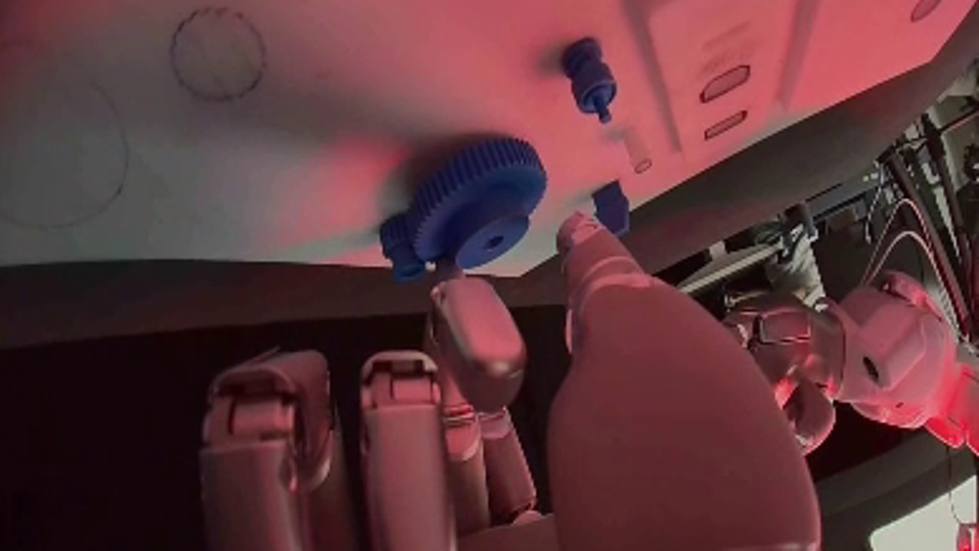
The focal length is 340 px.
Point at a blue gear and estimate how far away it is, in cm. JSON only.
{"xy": [474, 210], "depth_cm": 13.1}
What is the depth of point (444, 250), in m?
0.144
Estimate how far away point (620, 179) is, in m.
0.196
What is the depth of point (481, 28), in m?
0.077
